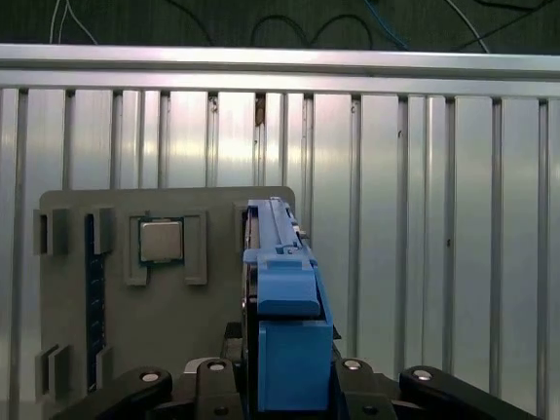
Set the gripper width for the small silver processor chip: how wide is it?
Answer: 3.2 cm
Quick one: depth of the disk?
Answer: 11.1 cm
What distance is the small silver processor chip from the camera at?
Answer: 30.3 cm
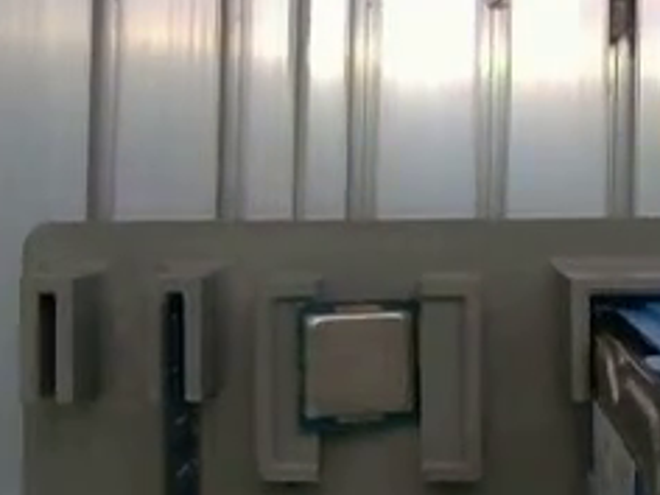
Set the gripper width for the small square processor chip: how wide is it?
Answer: 3.2 cm
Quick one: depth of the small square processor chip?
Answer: 32.3 cm
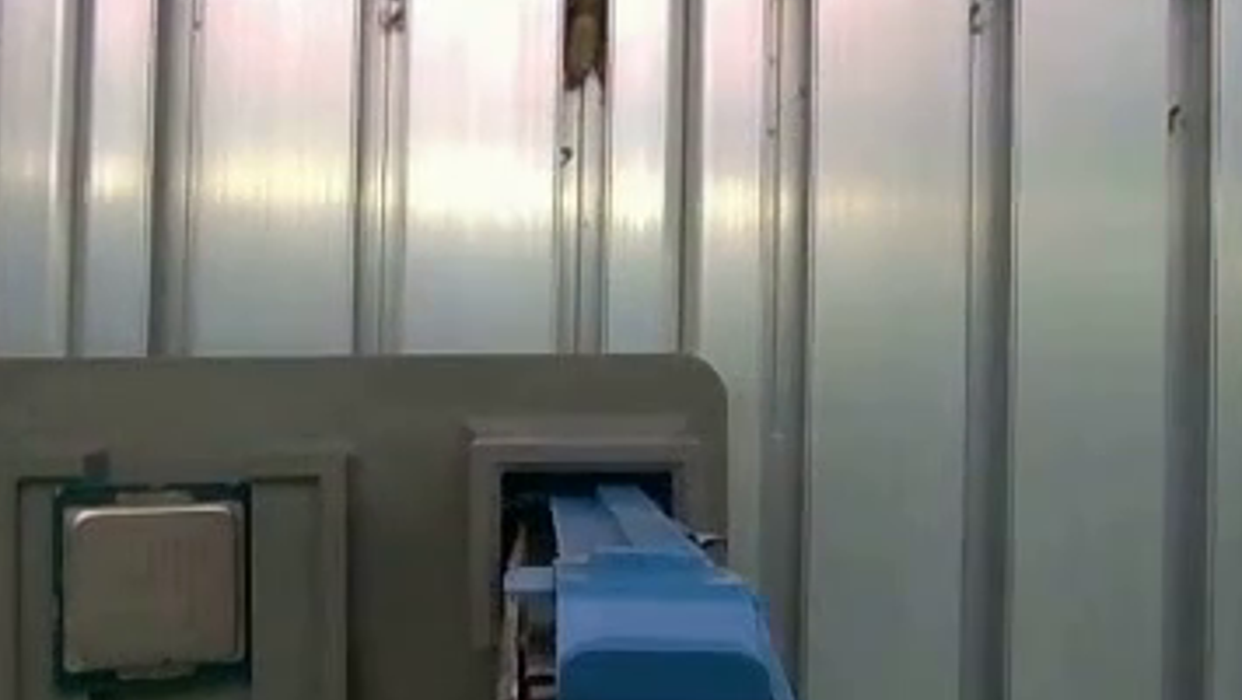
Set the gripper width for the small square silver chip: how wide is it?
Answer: 3.2 cm
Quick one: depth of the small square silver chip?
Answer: 25.2 cm
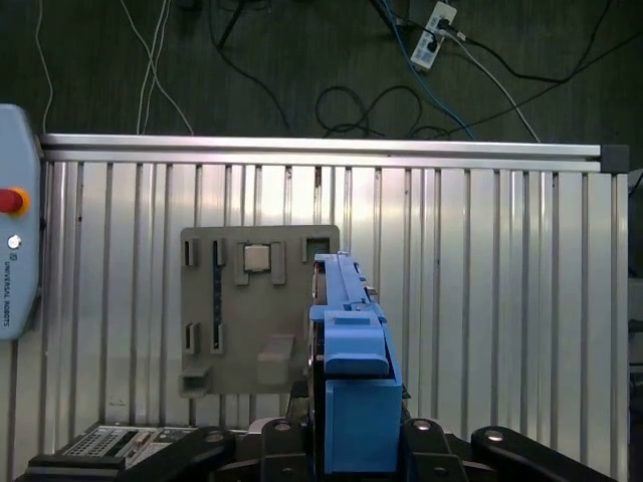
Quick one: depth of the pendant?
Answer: 49.2 cm
